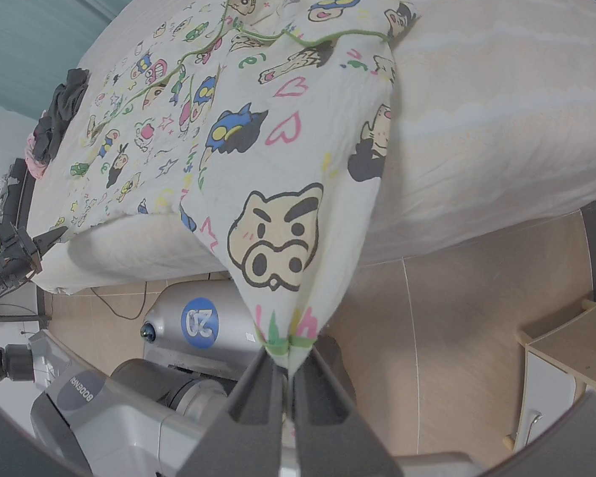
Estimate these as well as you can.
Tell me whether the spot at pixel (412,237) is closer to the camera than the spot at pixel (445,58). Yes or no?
no

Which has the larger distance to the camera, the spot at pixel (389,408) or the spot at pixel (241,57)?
the spot at pixel (389,408)

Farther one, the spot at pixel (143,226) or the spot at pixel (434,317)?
the spot at pixel (434,317)

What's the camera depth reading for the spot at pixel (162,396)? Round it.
about 22 cm

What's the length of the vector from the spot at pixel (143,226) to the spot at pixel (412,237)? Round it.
about 29 cm

